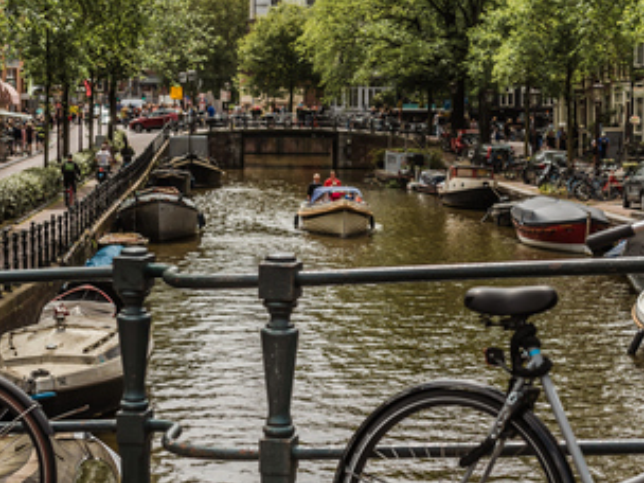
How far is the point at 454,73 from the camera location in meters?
65.9

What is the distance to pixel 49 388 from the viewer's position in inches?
617

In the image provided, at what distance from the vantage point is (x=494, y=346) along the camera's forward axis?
4213 millimetres

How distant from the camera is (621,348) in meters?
22.1

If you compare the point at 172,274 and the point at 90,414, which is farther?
the point at 90,414

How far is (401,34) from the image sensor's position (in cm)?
6378

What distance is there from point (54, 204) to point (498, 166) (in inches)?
1008

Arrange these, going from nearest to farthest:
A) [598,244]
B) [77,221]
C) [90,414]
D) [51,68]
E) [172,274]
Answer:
[598,244] → [172,274] → [90,414] → [77,221] → [51,68]

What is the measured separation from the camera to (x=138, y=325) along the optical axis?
15.5ft

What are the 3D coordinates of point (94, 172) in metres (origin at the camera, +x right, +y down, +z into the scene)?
(-8.89, -2.72, 52.33)

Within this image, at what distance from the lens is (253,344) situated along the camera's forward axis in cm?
2337

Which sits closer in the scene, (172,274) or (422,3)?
(172,274)

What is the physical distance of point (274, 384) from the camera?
434cm

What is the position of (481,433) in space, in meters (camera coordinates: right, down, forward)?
(0.49, 0.59, 4.01)

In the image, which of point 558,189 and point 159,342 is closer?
point 159,342

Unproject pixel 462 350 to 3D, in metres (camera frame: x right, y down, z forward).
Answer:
(2.35, 1.82, 21.78)

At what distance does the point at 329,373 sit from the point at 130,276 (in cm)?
1573

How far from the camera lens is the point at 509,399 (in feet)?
12.8

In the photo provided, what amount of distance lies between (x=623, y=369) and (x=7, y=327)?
9.37m

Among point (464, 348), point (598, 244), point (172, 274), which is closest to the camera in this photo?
point (598, 244)

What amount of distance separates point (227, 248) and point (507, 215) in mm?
9822

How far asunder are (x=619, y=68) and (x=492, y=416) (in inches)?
2953

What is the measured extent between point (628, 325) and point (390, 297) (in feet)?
17.7
